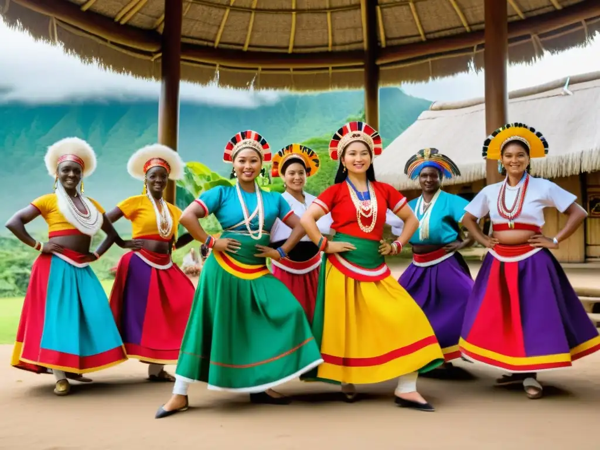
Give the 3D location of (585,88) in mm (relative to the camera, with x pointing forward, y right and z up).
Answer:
(9898, 5023, 2395)

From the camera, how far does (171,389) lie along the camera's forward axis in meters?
3.53

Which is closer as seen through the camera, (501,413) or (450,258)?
(501,413)

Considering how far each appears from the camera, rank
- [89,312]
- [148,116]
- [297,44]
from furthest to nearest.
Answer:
[148,116] → [297,44] → [89,312]

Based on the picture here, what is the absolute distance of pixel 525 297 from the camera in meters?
3.21

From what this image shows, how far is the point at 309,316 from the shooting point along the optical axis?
3.79 m

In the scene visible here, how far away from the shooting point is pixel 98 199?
22547 millimetres

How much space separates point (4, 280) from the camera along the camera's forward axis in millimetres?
12156

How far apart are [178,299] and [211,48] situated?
4.68 metres

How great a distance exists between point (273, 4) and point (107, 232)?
4.75 meters

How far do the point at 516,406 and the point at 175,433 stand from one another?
1774 millimetres

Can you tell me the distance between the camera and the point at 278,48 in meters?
7.71

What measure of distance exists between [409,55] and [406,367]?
5643mm

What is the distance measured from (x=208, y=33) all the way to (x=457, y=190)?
5492 mm

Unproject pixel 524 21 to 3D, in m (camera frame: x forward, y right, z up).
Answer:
(7.00, 2.79, 2.52)

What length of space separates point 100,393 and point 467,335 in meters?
2.23

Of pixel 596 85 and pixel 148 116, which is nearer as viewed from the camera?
pixel 596 85

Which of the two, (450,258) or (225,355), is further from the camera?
(450,258)

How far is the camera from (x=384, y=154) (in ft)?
38.9

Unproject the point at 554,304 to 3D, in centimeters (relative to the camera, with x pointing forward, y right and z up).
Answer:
(314, 142, -44)

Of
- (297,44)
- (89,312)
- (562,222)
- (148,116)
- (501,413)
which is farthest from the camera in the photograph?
(148,116)

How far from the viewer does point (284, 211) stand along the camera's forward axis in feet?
10.7

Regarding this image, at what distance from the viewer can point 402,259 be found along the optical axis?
11.8 metres
